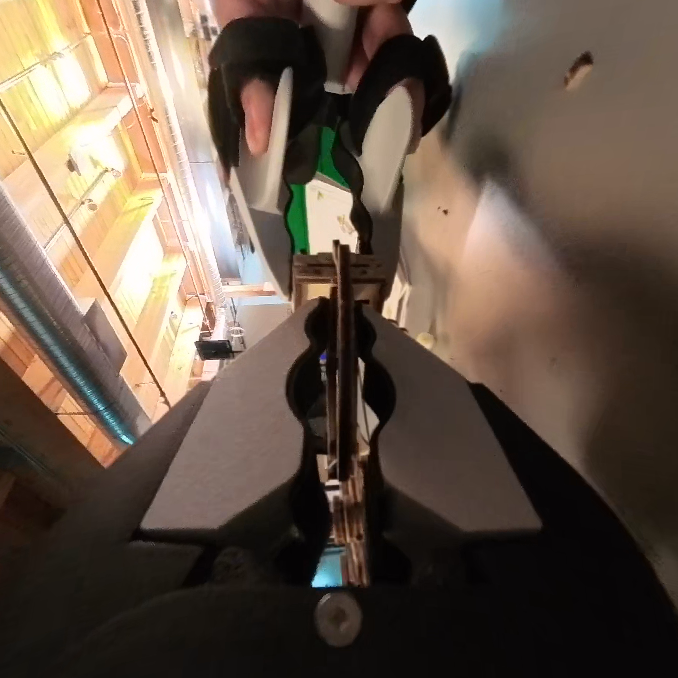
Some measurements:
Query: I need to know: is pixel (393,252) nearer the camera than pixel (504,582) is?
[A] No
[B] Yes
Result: [A] No
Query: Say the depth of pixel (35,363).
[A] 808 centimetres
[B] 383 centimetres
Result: [B] 383 centimetres
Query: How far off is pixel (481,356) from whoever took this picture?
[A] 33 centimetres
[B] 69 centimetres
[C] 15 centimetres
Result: [C] 15 centimetres
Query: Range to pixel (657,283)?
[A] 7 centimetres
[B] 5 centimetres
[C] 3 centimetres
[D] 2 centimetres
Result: [A] 7 centimetres
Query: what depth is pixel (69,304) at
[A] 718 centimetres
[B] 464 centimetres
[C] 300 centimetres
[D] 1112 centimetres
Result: [C] 300 centimetres
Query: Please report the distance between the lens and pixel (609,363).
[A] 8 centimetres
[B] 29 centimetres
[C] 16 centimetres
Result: [A] 8 centimetres
